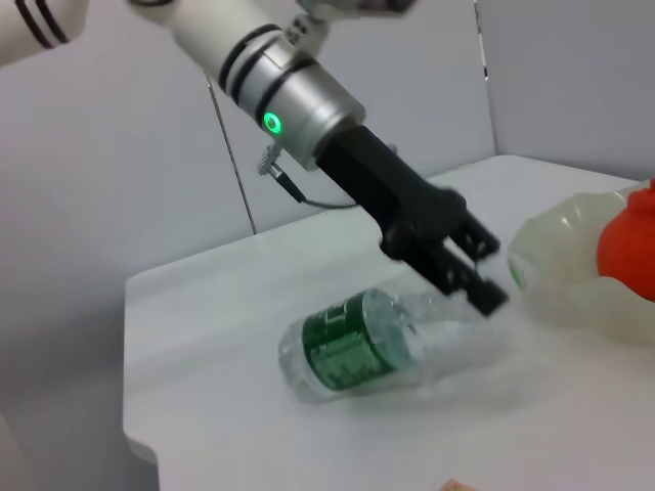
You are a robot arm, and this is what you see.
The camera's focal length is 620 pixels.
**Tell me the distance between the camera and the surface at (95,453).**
Roughly 92 centimetres.

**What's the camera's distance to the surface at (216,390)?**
51 centimetres, roughly.

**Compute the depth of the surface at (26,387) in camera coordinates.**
Looks like 86 centimetres.

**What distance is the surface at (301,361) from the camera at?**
About 44 centimetres.

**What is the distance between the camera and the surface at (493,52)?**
Approximately 91 centimetres.

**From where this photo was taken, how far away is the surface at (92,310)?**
86 centimetres or so.

